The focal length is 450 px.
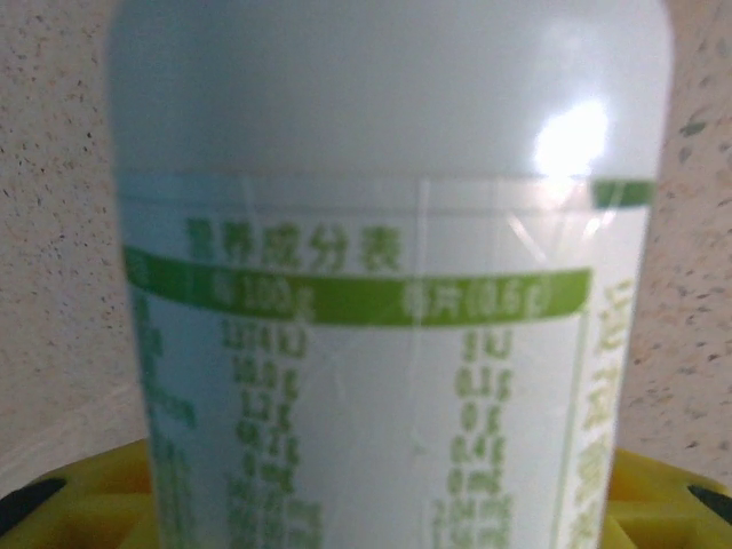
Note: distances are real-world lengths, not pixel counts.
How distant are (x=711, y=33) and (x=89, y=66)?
0.204 m

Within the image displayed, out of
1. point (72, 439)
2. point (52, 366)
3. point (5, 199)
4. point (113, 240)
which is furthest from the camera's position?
point (72, 439)

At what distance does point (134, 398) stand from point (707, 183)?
27.6 cm

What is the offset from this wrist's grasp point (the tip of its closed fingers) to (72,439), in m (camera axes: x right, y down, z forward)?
(-0.204, 0.080, 0.212)

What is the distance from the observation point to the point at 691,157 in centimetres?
10.9

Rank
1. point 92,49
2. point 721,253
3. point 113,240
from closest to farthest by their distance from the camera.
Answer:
point 721,253
point 92,49
point 113,240

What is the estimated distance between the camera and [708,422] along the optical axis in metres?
0.130

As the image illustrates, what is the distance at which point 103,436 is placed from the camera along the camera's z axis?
0.933ft

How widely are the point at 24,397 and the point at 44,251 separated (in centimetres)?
14.3

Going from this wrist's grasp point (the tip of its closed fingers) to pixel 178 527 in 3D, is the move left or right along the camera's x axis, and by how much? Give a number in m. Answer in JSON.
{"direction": "left", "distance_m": 0.023}

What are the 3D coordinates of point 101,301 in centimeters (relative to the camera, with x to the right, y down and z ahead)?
(-13.8, 1.4, 23.0)

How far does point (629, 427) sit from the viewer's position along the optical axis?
0.141m

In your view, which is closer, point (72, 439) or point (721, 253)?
point (721, 253)

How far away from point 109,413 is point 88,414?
0.023m

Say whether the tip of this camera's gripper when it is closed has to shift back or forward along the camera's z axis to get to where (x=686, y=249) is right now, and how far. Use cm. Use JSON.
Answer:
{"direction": "forward", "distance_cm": 2.3}

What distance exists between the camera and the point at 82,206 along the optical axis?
20.8 cm

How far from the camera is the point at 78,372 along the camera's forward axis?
267 mm

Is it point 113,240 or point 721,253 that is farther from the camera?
point 113,240

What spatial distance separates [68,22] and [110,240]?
3.56 inches

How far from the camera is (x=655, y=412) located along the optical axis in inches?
5.33

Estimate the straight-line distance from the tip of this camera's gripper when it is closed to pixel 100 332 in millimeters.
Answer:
209

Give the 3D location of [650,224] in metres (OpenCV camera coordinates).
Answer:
(0.076, -0.013, 0.118)

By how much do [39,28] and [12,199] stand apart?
0.095 metres

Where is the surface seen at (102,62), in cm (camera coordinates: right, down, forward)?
(-10.1, -8.1, 17.0)

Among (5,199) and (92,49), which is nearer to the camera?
(92,49)

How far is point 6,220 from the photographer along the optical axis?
0.778 feet

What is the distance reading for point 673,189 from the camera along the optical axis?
0.369ft
